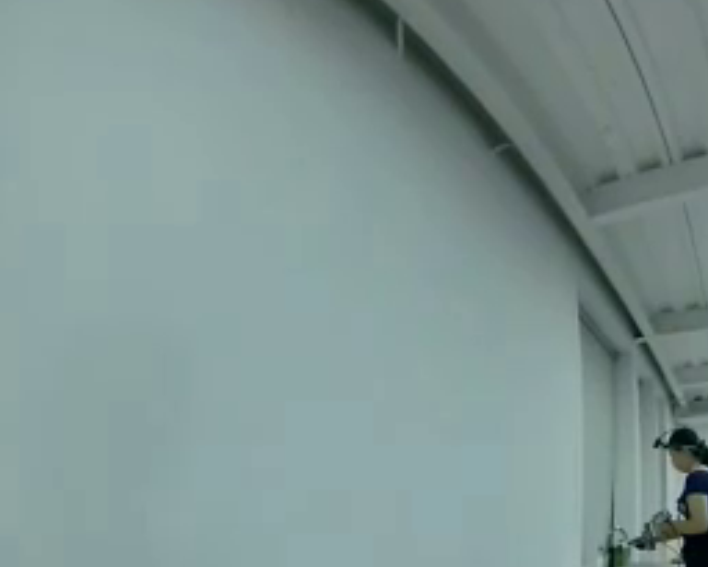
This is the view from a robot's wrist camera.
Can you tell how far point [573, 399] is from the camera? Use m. 2.1 m
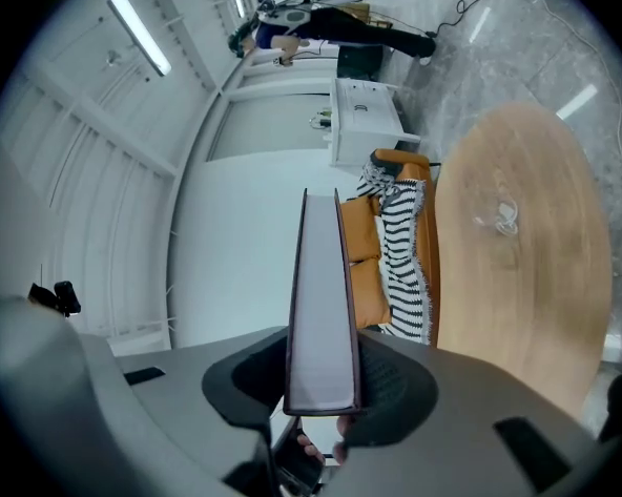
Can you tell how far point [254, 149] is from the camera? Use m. 2.1 m
